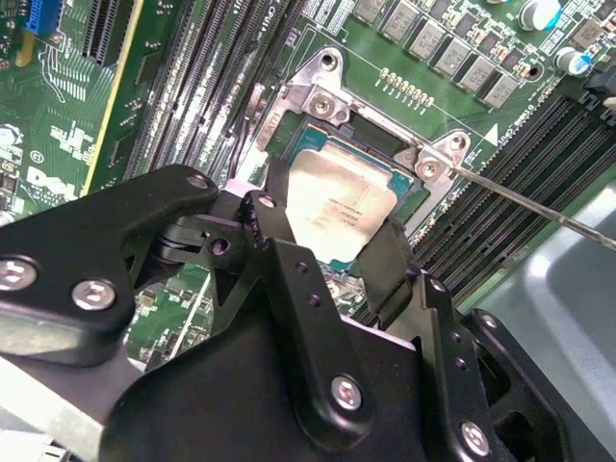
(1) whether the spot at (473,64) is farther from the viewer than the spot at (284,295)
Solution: yes
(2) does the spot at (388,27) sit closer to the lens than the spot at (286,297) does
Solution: no
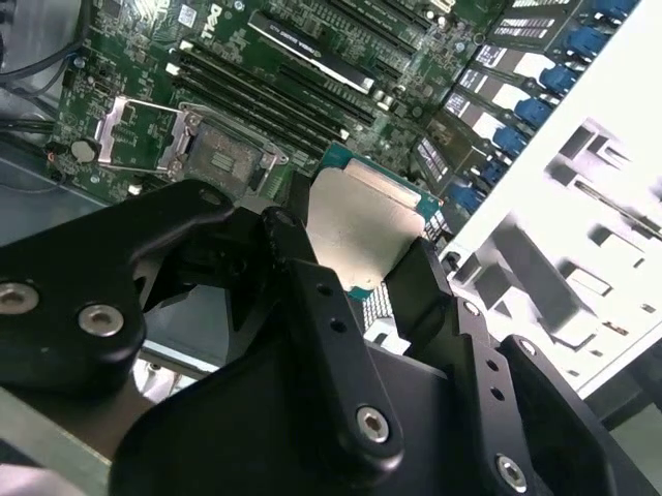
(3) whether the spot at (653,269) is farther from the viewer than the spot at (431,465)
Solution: yes
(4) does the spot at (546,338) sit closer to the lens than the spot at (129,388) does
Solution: no
